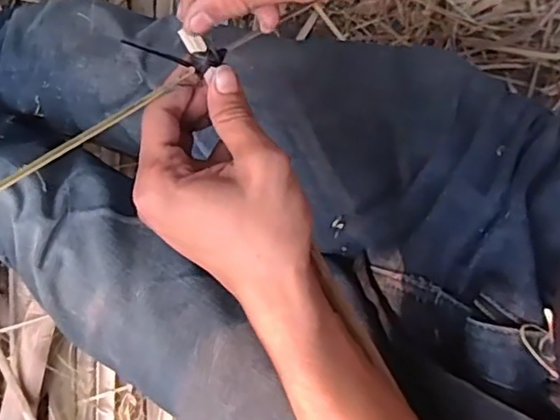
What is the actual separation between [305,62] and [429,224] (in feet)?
0.530

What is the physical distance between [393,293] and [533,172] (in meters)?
0.122

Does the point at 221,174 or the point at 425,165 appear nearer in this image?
the point at 221,174

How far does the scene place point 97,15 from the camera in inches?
19.12

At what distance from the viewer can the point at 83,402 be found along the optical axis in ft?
2.128

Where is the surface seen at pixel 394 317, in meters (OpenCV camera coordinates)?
(0.071, 0.068, 0.416)

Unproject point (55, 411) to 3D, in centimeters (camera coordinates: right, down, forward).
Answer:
(-24.5, 21.8, 64.2)

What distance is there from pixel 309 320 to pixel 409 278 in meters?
0.137

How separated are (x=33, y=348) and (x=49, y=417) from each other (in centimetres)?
8.2

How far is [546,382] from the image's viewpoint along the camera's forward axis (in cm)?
40.0

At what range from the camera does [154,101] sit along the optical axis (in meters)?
0.309

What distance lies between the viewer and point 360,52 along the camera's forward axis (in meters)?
0.495

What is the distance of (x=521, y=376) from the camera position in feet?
1.269

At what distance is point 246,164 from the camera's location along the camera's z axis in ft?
0.980

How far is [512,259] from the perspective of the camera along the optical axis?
15.86 inches

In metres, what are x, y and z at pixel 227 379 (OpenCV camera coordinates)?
(-0.037, 0.113, 0.414)

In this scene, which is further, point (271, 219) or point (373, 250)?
point (373, 250)

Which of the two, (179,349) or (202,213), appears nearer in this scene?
(202,213)

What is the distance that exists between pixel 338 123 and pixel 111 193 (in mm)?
185

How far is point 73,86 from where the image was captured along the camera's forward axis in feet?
1.598

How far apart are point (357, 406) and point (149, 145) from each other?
0.164 meters
